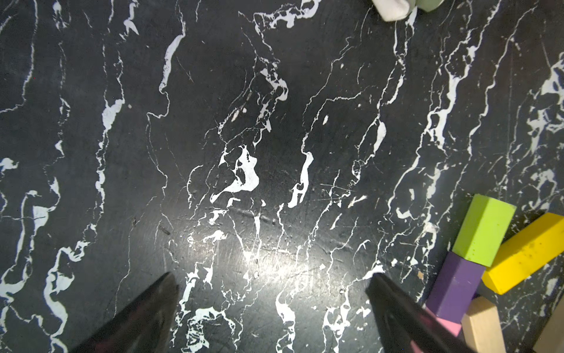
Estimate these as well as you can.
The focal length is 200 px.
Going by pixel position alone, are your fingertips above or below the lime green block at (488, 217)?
below

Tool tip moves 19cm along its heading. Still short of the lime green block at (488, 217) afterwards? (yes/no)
no

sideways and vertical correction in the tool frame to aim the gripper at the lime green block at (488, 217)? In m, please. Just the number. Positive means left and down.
(-0.201, 0.031)

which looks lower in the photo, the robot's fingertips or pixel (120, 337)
pixel (120, 337)

